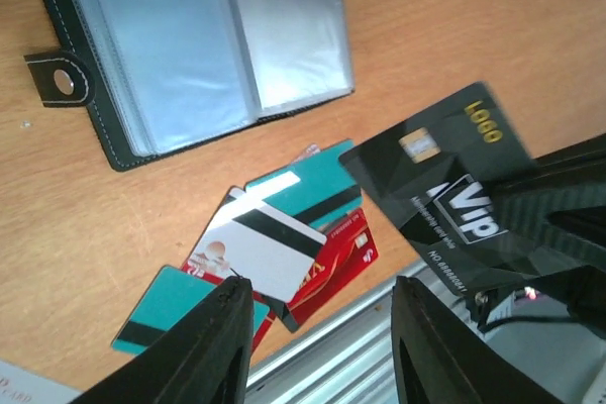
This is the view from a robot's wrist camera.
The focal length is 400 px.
Q: For the part of the card holder located at (144, 85) to be deleted by the crop, which half of the frame should be trimmed off, right or left? Format: JSON
A: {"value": "left"}
Q: If you read the photo like a line of Hebrew text, does the card holder located at (144, 85) come after or before the middle? Format: JSON
A: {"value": "after"}
